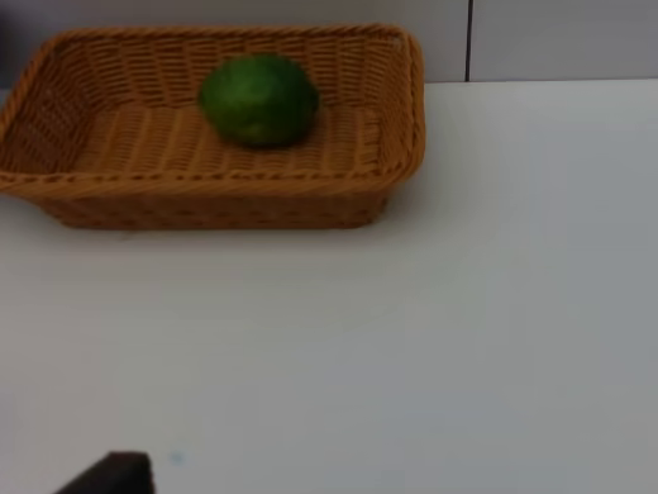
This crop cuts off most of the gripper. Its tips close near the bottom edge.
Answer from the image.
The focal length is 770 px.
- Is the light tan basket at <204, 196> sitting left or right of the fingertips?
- My answer: left.
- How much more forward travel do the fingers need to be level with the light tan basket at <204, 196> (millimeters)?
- Something like 386 mm.
